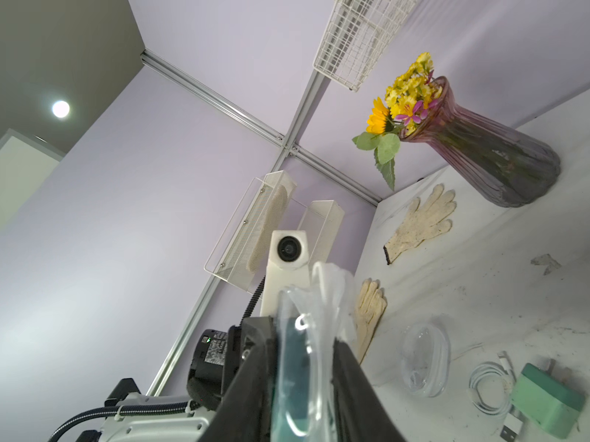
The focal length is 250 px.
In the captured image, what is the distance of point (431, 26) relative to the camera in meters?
0.429

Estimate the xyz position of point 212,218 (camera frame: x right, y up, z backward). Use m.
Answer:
(-0.259, 0.008, -0.782)

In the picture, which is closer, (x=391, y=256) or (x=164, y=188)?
(x=391, y=256)

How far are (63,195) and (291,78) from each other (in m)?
0.706

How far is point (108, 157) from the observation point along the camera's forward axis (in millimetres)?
749

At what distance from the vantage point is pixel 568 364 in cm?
26.4

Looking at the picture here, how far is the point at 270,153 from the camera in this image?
0.873m

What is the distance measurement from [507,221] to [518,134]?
12.9 centimetres

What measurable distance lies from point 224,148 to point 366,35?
0.550m

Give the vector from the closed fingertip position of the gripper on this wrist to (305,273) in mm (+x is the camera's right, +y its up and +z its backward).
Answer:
(9, 5, -130)

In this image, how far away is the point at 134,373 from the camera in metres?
0.656

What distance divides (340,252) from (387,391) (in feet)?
1.440

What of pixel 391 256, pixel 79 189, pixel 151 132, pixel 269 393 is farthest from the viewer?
pixel 151 132

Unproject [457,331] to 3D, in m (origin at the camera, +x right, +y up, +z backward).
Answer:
(0.258, -0.164, -0.396)

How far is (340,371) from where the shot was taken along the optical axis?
0.265 ft

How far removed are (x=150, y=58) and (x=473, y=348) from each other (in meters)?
1.112

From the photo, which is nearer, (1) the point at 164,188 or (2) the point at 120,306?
(2) the point at 120,306

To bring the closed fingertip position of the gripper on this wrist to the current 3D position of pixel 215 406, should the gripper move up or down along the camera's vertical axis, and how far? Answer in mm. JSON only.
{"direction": "down", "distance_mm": 127}

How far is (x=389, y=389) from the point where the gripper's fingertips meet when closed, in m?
0.479

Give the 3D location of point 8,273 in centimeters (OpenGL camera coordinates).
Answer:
(-73.2, -12.4, -63.8)

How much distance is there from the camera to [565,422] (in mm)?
239

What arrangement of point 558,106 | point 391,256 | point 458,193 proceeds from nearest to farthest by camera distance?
1. point 558,106
2. point 458,193
3. point 391,256

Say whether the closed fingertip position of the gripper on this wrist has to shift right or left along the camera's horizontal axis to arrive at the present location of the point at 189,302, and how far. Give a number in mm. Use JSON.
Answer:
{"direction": "left", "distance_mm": 304}

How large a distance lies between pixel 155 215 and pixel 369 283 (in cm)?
65.2

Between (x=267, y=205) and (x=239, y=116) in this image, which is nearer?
(x=267, y=205)

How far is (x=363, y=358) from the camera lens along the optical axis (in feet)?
1.911

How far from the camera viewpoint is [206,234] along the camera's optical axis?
0.768 metres
